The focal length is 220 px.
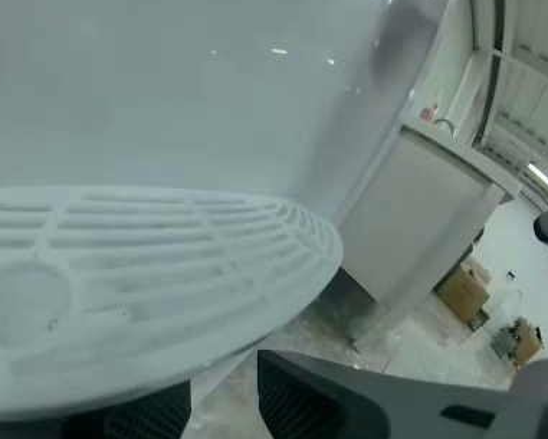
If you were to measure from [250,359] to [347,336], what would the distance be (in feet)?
1.681

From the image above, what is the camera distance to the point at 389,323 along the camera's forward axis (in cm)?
76.5

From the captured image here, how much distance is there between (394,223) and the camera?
0.776m

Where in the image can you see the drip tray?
(58, 288)

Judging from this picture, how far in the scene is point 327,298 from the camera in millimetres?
1018

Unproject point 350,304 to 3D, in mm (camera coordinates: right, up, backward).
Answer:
(408, -429, -1081)

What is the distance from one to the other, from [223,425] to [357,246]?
2.454 feet

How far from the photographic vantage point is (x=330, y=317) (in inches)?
35.46

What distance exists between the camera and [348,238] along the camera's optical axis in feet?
2.883

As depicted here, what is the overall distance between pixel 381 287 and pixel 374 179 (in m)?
0.404

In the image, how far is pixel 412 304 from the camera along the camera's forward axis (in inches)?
28.39

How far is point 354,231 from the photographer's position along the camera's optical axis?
86.6 cm

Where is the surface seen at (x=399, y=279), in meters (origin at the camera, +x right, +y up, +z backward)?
(0.468, -0.209, -0.759)

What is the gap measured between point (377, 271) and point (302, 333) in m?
0.367

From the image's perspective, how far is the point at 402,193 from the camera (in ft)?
2.495
